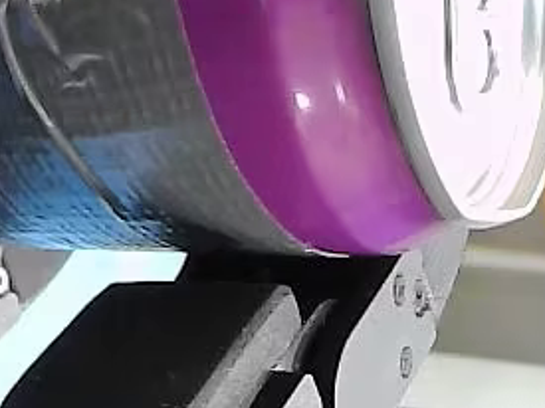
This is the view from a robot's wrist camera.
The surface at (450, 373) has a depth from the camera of 1.70 meters.
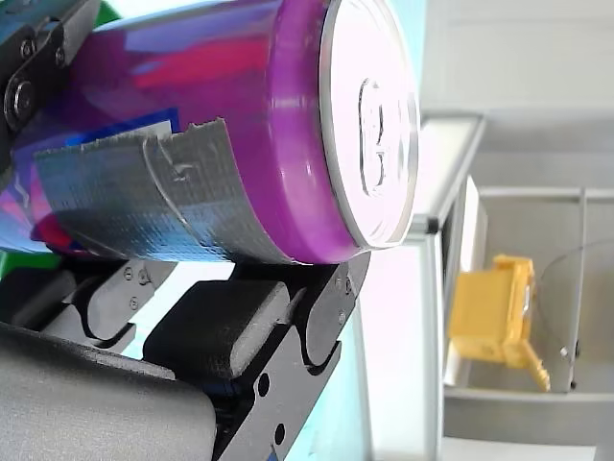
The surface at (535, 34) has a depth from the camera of 1.69 meters.
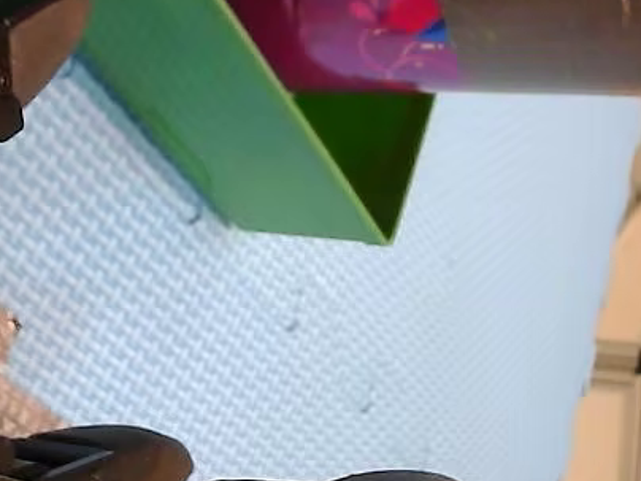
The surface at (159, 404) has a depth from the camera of 0.27 meters.
